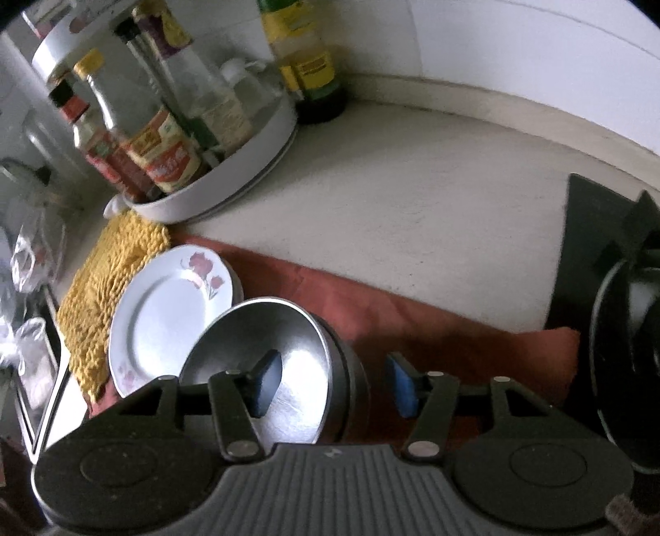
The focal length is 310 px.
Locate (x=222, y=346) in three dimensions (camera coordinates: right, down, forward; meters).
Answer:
(-0.062, 0.033, 0.161)

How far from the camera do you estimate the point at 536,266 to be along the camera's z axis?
8.60 inches

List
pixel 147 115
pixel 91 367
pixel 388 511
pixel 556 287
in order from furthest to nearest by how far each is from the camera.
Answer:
pixel 91 367, pixel 147 115, pixel 556 287, pixel 388 511

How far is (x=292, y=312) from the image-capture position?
5.87 inches

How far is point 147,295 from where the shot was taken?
29.3 centimetres

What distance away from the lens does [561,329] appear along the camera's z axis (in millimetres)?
158

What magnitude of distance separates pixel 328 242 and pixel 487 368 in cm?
17.7

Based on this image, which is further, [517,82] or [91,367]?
[91,367]

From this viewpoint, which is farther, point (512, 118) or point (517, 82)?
point (512, 118)

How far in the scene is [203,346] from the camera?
6.18 inches

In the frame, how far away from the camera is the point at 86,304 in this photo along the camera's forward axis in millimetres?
346

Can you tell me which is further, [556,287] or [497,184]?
[497,184]

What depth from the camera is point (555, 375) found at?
0.15m

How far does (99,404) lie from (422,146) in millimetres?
488

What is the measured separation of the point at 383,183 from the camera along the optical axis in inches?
11.90

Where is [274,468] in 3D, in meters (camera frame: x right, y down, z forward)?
(-0.011, 0.035, 0.051)

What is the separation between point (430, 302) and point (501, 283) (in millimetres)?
62

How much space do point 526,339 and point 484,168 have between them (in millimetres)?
190

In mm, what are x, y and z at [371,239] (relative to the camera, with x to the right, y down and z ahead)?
(34, -43, 276)

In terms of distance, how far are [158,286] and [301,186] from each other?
194 millimetres

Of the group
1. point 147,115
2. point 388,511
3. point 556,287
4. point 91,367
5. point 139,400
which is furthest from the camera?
point 91,367

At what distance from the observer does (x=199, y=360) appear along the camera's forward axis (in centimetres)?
15.4

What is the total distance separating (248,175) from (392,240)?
0.612ft
